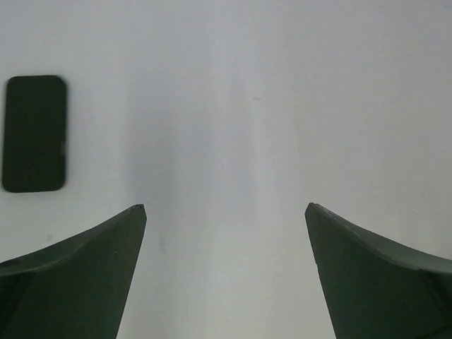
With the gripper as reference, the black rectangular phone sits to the left.
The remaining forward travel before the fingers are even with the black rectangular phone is 175mm.
